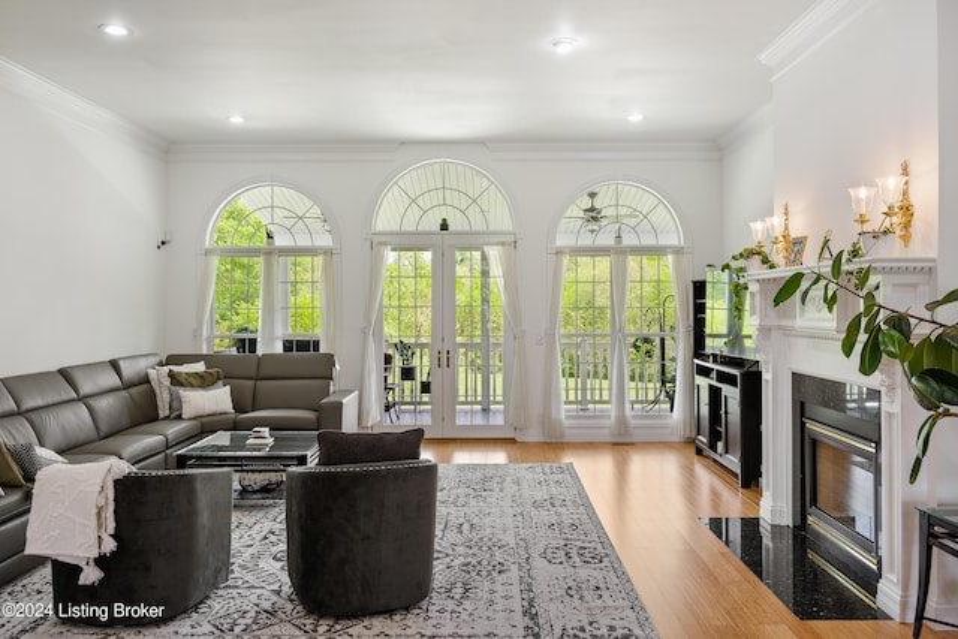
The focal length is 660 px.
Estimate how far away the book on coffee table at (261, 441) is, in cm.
478.5
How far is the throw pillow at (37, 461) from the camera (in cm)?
366.4
